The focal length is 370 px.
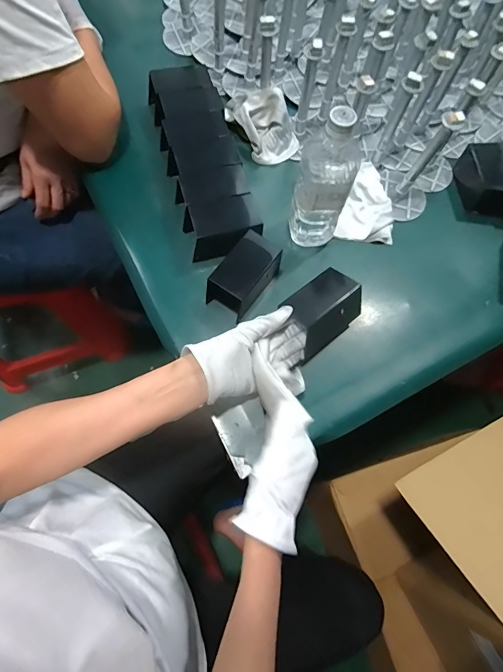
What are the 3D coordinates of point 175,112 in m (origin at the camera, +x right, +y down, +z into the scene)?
(-0.118, -0.347, 0.582)

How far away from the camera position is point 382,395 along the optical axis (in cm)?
50.2

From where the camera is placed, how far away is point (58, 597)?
10.74 inches

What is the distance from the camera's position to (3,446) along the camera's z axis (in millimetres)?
360

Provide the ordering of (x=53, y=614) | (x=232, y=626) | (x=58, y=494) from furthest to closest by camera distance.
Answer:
(x=58, y=494) > (x=232, y=626) > (x=53, y=614)

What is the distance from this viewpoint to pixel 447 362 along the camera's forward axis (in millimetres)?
525

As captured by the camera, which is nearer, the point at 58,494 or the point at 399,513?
the point at 58,494

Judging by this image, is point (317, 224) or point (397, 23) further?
point (397, 23)

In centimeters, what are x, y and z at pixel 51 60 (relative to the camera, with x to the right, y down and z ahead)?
(-24.0, -33.0, 45.0)

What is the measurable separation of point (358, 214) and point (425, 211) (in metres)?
0.12

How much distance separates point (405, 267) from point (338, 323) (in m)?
0.16

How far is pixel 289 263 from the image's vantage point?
0.56m

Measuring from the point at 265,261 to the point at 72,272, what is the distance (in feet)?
1.34

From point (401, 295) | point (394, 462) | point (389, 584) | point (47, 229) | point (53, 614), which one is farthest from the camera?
point (394, 462)

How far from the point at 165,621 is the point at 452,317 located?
1.747ft

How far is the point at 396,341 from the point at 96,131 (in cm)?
52.5

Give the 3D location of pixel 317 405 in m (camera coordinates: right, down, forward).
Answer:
(0.085, 0.090, 0.481)

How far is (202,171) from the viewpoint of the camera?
1.810ft

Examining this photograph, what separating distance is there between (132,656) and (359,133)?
0.76 meters

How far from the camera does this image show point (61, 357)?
1.06m

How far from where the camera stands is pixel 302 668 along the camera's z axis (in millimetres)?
629

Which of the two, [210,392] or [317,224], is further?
[317,224]

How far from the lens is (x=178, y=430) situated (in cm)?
58.2
